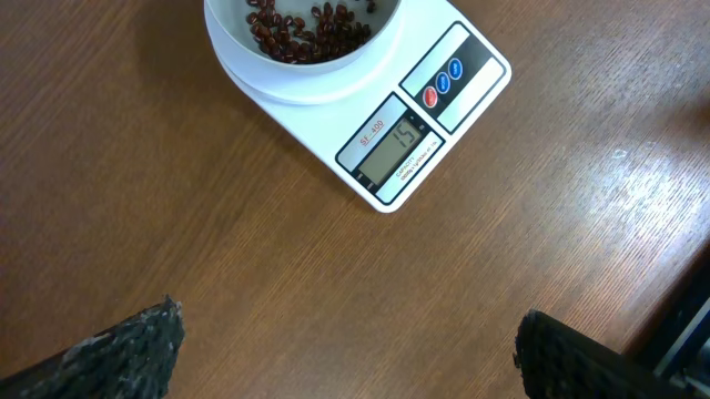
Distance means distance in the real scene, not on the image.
The straight-line distance between point [304, 48] and point [301, 152] is 0.080 m.
The segment joining point [445, 279] and point [206, 273] has a length of 0.192 m.
From the viewpoint of this photo, point [206, 273] is 0.288 m away.
A string stretched from point [435, 123] to point [557, 379] would measure 0.217 m.
